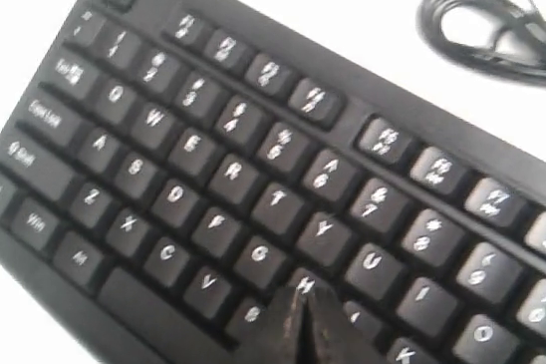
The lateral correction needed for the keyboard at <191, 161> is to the left.
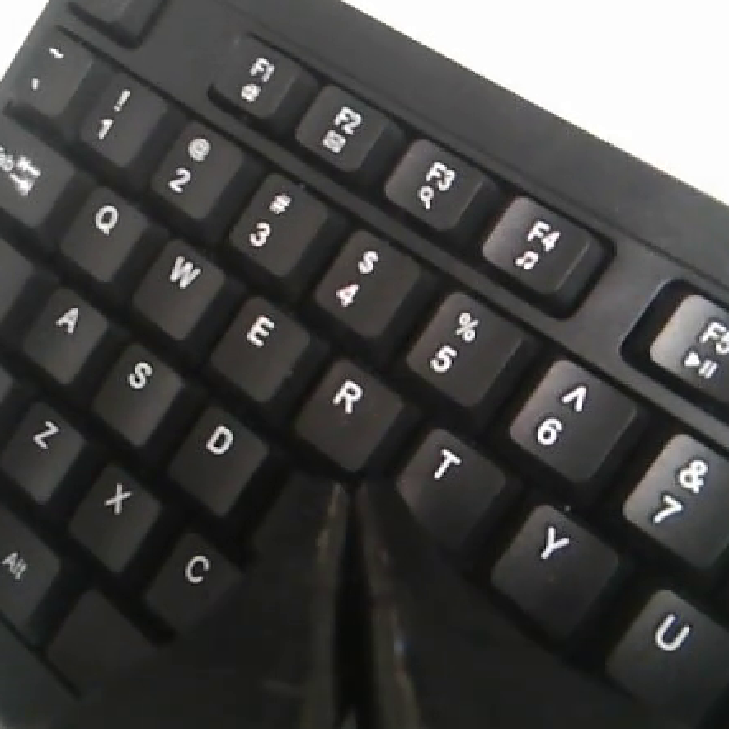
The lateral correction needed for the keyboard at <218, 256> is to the left.
